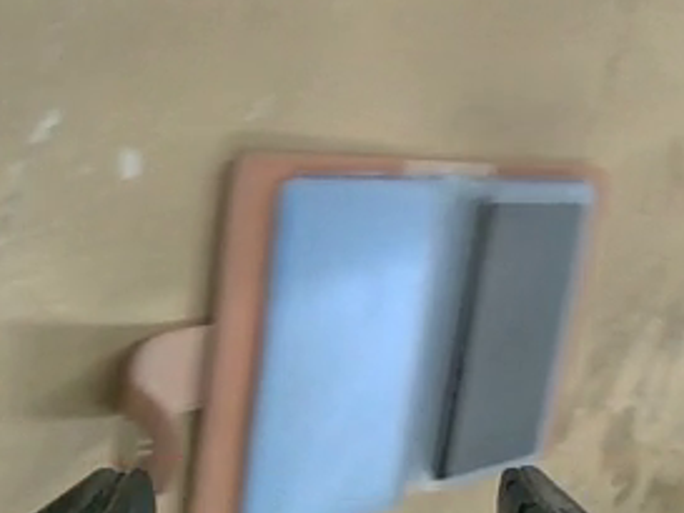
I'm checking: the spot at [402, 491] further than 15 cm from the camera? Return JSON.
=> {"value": true}
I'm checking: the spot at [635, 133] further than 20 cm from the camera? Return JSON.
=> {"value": true}
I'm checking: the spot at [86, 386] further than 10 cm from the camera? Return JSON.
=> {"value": true}
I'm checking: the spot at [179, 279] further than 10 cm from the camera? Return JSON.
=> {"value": true}
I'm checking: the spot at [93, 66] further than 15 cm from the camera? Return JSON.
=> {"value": true}
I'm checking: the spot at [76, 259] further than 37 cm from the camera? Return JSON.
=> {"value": false}
